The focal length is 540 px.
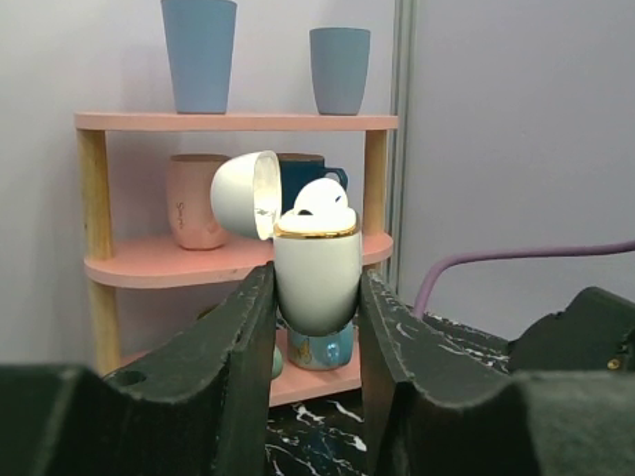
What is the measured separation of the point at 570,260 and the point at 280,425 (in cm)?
52.2

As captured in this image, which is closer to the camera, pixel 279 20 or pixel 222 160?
pixel 222 160

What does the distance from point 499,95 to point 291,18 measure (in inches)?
14.55

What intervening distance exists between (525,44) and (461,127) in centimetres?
17.5

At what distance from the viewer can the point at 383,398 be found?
8.3cm

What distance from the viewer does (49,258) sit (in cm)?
67.4

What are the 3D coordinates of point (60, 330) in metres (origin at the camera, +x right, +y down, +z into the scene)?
(-0.334, 0.120, 0.704)

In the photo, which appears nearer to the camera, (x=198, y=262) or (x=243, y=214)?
(x=243, y=214)

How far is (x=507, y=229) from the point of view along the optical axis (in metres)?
0.923

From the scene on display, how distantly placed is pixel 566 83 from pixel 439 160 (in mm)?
265

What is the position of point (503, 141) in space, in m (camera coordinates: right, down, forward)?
(0.315, -0.164, 0.903)

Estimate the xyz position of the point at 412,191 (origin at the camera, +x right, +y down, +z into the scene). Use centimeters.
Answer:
(18.8, -9.4, 106.9)

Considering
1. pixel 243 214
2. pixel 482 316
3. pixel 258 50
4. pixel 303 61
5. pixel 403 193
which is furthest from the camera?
pixel 403 193

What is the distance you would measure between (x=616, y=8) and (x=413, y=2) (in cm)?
37.3

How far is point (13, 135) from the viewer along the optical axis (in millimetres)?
617

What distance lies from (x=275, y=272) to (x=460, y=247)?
0.902 meters

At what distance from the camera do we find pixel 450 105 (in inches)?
38.20

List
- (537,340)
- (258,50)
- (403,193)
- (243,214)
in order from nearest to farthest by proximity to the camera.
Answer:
1. (243,214)
2. (537,340)
3. (258,50)
4. (403,193)

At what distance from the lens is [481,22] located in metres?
0.901

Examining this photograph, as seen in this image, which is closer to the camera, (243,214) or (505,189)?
(243,214)

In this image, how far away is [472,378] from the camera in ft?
0.248

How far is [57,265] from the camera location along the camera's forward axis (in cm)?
68.2

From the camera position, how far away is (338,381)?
2.291 feet
